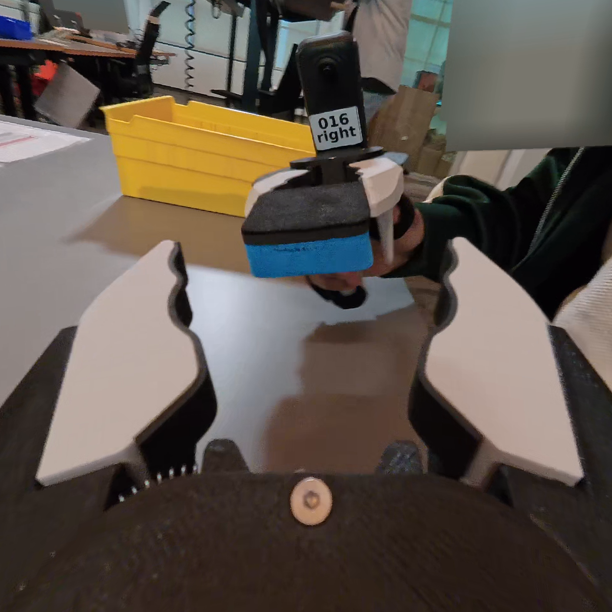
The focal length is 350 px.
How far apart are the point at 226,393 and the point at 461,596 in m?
0.197

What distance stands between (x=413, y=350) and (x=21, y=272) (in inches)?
12.68

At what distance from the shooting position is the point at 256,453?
0.203 meters

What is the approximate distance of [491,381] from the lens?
0.073 m

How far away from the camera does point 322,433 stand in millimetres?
219

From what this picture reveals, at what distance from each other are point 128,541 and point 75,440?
24 mm

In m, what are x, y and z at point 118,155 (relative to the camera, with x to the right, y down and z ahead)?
(-0.219, -0.180, 0.399)

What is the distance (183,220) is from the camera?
0.413 m

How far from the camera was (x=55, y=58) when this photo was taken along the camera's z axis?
271.9 centimetres

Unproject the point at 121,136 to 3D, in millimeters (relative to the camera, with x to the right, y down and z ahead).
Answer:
(-208, -195, 382)

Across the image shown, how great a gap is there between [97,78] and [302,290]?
4.102 metres

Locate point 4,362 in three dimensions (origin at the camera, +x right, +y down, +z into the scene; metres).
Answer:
(-0.176, 0.031, 0.218)

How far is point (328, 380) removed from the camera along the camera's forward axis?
0.828 feet

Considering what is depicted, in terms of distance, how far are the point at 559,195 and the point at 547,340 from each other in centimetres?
27.5

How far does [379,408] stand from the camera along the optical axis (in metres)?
0.242

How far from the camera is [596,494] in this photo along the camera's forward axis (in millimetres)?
57

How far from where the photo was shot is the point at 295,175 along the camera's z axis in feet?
0.705

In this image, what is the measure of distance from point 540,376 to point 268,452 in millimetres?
161
